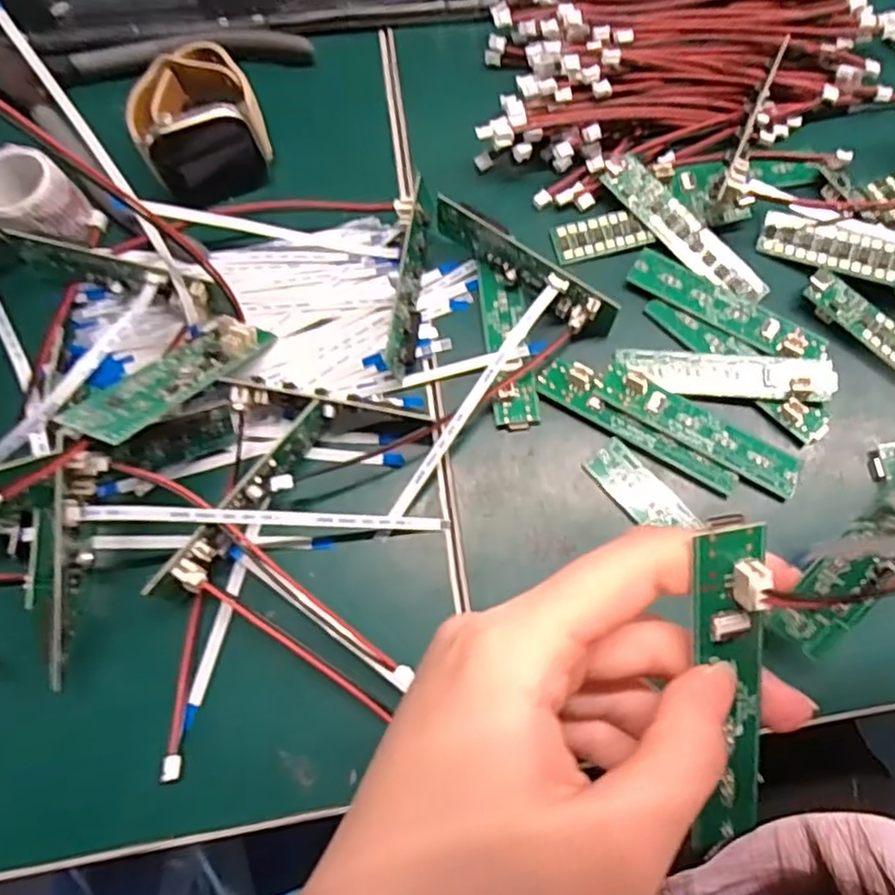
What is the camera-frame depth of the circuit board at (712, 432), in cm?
26.1
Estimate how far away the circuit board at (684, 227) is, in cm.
28.5
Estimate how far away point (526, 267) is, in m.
0.265
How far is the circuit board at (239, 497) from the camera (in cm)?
24.2
